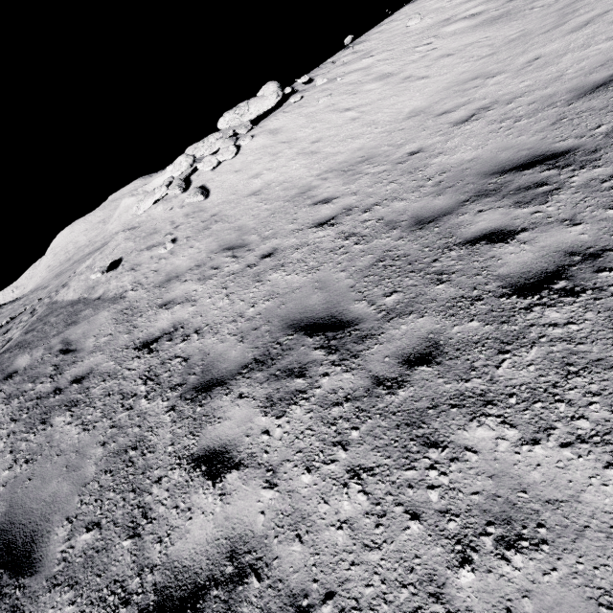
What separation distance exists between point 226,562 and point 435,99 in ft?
36.7

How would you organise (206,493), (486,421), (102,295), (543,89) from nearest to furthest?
(486,421) → (206,493) → (543,89) → (102,295)

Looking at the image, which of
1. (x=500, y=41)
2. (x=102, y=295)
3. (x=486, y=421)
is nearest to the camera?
(x=486, y=421)

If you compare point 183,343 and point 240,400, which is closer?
point 240,400

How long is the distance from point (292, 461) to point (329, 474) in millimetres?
395

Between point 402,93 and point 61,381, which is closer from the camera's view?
point 61,381

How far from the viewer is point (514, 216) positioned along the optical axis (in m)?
3.92

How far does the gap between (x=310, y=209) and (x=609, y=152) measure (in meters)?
4.94

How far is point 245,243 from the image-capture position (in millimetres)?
7113

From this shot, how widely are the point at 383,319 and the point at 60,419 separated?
17.1 feet

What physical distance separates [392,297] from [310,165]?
681 centimetres

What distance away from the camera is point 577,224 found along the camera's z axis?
3.33 meters

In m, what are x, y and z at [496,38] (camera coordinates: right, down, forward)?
(6.14, -8.65, 9.90)

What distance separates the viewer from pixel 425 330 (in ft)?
10.3

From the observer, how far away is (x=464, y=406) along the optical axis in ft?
7.91

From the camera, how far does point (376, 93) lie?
10.8 metres

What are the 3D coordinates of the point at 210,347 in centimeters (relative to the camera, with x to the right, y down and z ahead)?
(-152, 64, 484)

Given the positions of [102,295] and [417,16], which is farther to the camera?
[417,16]

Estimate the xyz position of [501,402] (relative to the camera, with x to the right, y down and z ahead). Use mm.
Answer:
(1469, 726, 2311)

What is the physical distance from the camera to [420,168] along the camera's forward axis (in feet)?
20.9

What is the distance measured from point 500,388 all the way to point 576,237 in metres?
2.06

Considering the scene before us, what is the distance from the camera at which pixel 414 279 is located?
3.87m

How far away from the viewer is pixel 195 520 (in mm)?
2750
